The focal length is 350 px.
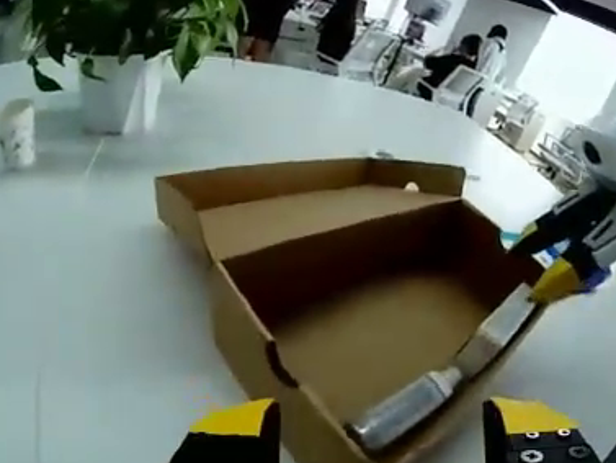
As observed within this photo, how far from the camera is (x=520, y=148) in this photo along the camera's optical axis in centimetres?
393.6

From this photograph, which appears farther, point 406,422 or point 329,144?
point 329,144

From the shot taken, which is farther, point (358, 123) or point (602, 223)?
point (358, 123)

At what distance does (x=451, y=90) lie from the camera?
9.503 ft

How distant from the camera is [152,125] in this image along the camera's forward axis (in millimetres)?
515

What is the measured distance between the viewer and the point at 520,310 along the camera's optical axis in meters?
0.27

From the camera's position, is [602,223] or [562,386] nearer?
[602,223]

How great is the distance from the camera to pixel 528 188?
0.78 metres

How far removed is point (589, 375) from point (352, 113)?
72.0cm

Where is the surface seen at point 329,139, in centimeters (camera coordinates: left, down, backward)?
(-3.5, -16.9, -62.3)

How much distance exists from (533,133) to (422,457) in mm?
5029

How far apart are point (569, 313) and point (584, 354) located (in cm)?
8.0

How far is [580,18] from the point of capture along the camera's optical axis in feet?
11.09

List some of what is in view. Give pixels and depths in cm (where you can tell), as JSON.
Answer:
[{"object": "cardboard shoe box", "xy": [340, 272], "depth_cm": 30.4}, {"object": "potted plant", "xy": [136, 18], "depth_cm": 33.8}, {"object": "small paper cup", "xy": [17, 133]}]

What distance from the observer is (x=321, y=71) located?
8.764 ft

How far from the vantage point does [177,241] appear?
0.34 metres

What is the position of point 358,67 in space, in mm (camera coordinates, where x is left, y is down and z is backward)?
(-351, -1323, -2548)

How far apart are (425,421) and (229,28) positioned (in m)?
0.58
